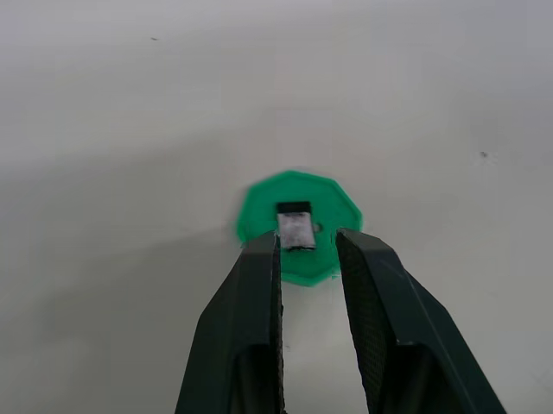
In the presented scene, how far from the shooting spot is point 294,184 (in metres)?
0.140

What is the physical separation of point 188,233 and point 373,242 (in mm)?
81

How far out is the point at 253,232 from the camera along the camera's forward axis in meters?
0.129

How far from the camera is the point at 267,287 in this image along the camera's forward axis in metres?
0.069

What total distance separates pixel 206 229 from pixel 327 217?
49mm

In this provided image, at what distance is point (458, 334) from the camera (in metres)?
0.061

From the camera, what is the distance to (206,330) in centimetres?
6.4

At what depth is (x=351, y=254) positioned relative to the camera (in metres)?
0.083

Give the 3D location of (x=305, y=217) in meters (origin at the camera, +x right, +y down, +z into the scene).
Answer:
(0.010, 0.004, 0.130)

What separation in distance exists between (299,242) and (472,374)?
0.238ft

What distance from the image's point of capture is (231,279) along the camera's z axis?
7.4 cm

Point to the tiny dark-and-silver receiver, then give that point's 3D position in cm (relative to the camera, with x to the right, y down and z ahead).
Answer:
(295, 228), at (0.6, 0.8, 12.7)

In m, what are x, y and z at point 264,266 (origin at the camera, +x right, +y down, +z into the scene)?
(-0.003, 0.013, 0.074)

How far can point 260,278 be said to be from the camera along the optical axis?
0.234 feet
